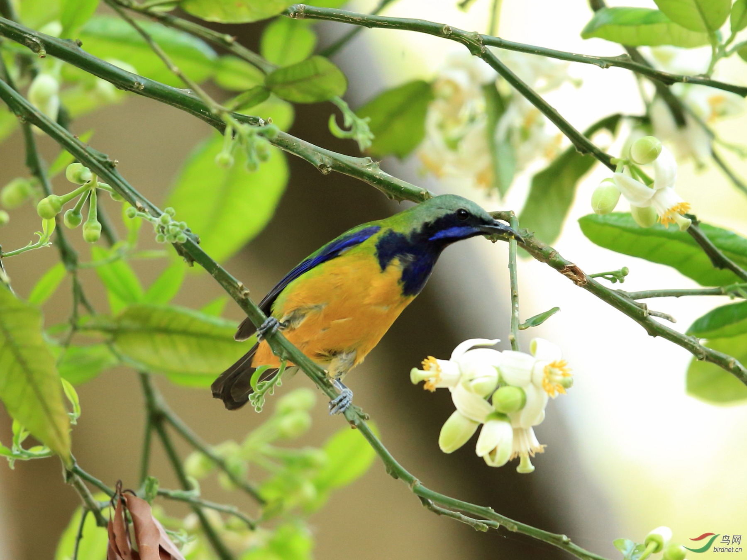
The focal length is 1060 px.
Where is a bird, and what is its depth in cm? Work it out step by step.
Pixel: (354, 293)
Endpoints: (213, 395), (475, 203)
Apparent span = sqrt((475 - 213)^2 + (395 - 203)^2) = 325 px
Real span ≈ 18.7 cm
Depth = focal length * real span / apparent span = 1060 * 18.7 / 325 = 61.0 cm
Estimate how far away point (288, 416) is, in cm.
70.2
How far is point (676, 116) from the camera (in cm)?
67.1
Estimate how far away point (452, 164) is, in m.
0.73
